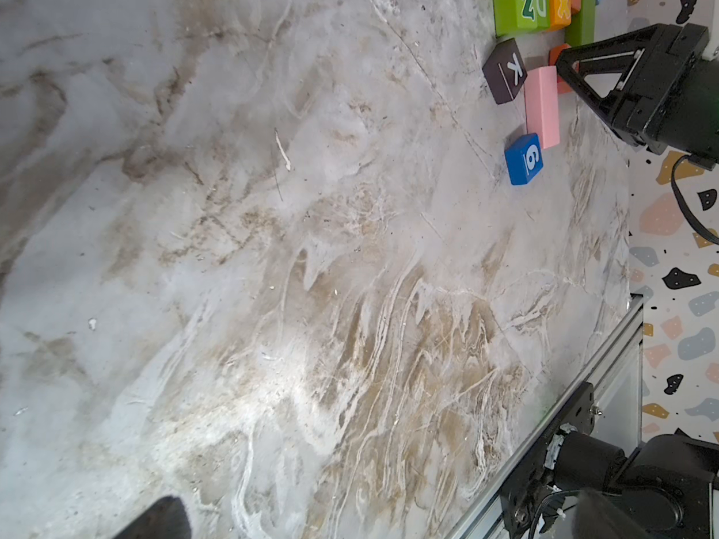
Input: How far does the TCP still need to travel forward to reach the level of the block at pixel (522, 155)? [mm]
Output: 261
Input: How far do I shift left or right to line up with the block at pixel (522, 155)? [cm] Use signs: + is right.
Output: 11
